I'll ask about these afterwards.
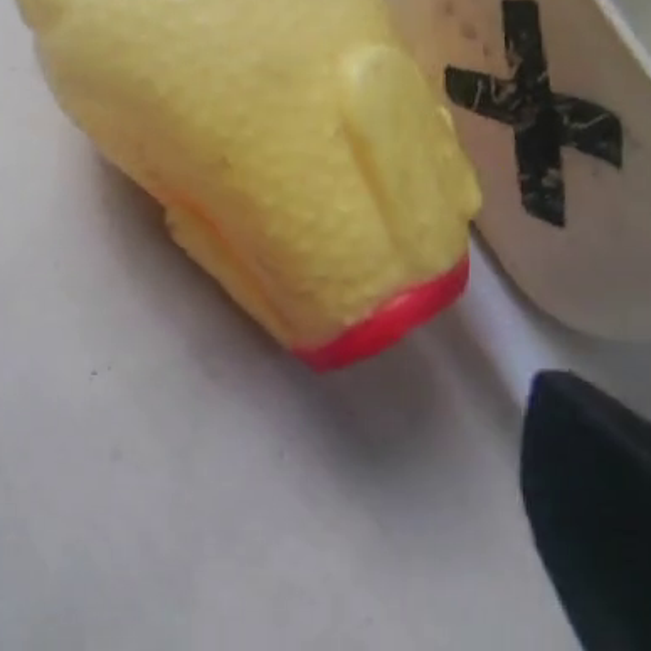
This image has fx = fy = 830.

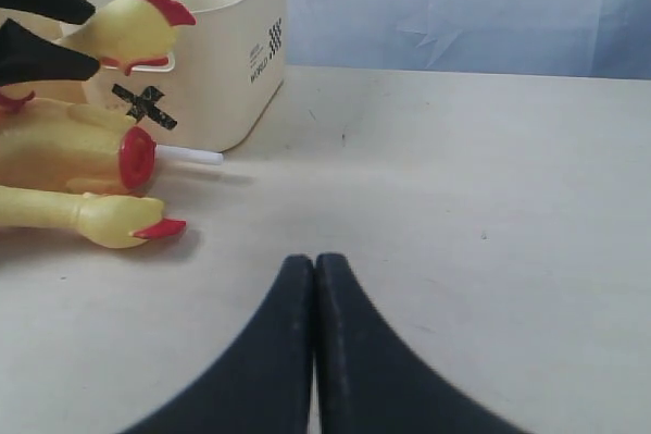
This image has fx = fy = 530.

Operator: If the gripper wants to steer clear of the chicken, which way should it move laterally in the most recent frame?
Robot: right
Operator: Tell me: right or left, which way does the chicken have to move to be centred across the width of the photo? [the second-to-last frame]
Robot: right
